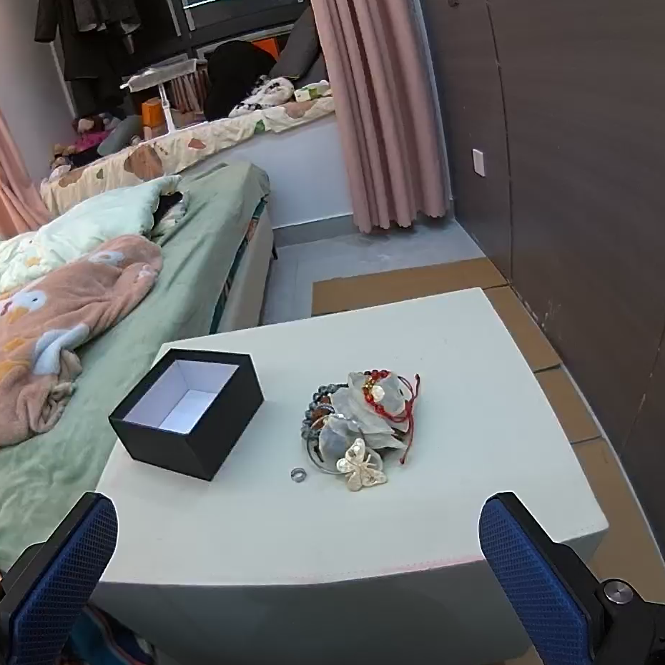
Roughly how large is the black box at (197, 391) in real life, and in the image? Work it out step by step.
Real size ≈ 13.4 cm
Edges: (150, 463), (223, 352)
Size in the image = √((223 − 150)² + (463 − 352)²) = 133 px
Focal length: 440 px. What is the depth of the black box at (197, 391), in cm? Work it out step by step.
Distance from the camera = focal length × real size / size in the image = 440 × 13.4 / 133 = 44.3 cm
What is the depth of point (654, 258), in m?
0.521
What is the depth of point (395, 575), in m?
0.270
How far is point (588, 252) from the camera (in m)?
0.750
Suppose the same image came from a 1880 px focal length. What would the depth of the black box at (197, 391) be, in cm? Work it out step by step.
Distance from the camera = focal length × real size / size in the image = 1880 × 13.4 / 133 = 189.4 cm
